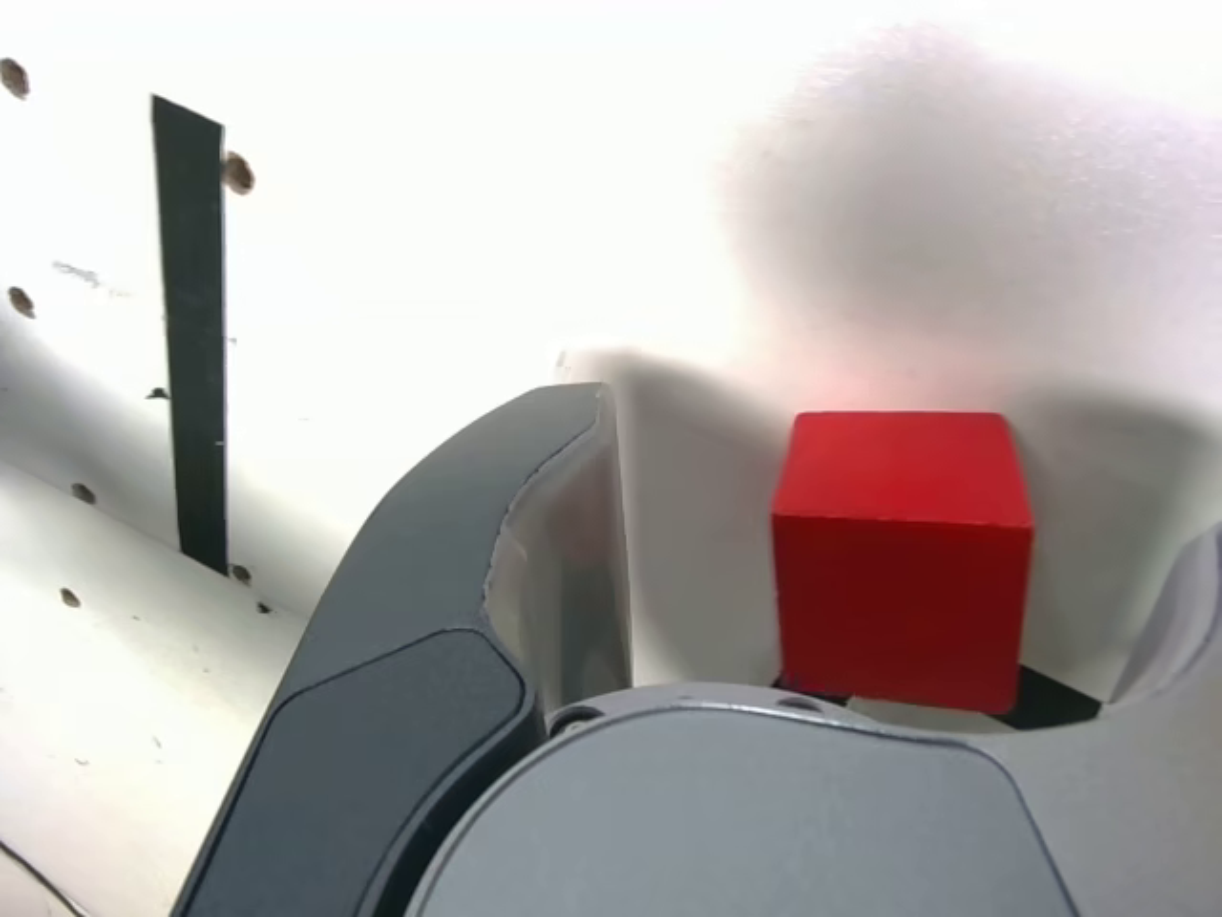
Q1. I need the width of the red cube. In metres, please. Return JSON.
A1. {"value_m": 0.037}

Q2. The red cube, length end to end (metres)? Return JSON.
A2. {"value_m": 0.054}

